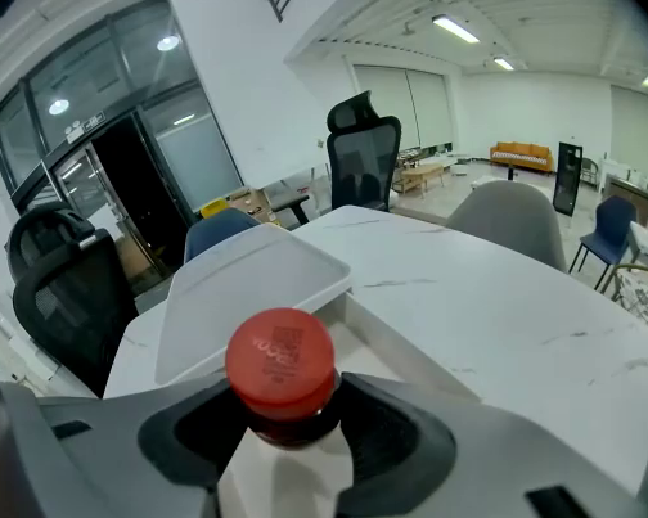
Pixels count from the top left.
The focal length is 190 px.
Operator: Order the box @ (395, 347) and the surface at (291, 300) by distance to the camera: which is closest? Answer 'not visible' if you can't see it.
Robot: the box @ (395, 347)
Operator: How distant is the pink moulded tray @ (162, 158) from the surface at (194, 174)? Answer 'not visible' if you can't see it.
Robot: not visible
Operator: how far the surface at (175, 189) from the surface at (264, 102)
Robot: 168.8 cm
